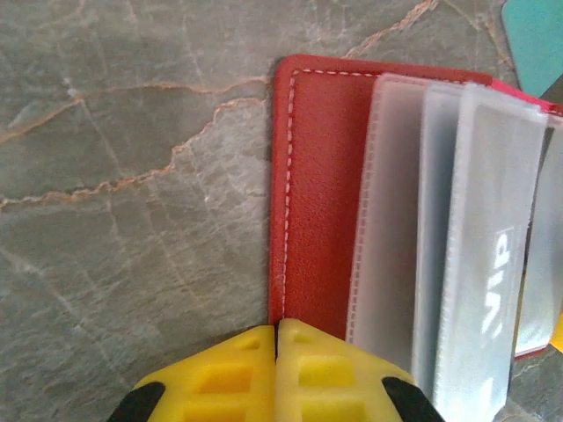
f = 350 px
Of point <244, 305> and point <74, 254>, the lower depth value goes to point <74, 254>.
In the comparison between point <70, 358> and point <545, 260>, the closer to the camera is point <70, 358>.
Checking point <430, 22> against point <217, 36>, the one with less depth is point <217, 36>.
Relative to the camera, point <103, 405> sits at a depth of 79mm.
